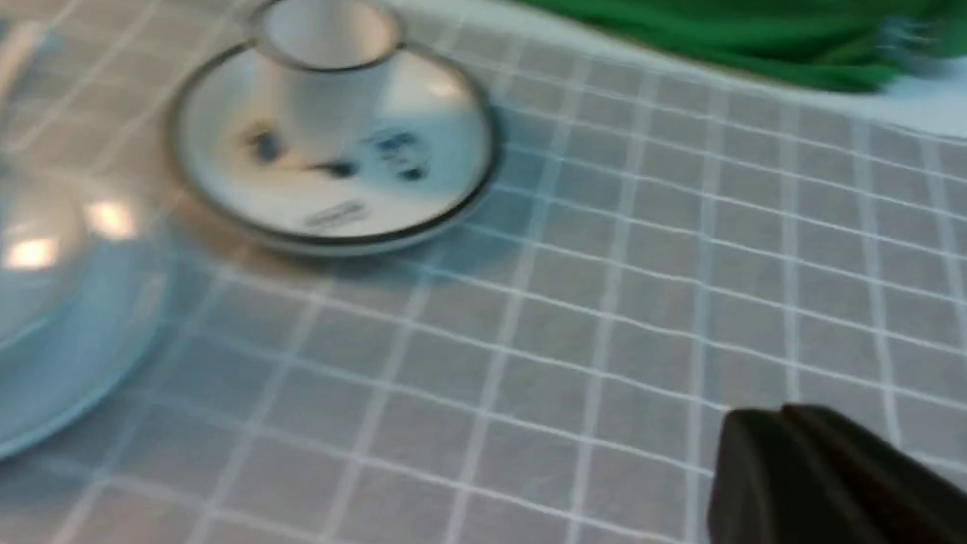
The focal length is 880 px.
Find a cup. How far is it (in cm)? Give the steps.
Pixel: (325, 33)
Opposite edges: (257, 82), (390, 69)
Size in pixels = √((390 − 257)² + (82 − 69)²) = 134 px
Actual size ≈ 7.0 cm
Distance from the camera = focal length × actual size / size in pixels = 880 × 7.0 / 134 = 46.0 cm
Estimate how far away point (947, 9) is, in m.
0.61
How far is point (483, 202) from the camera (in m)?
0.51
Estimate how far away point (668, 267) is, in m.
0.49
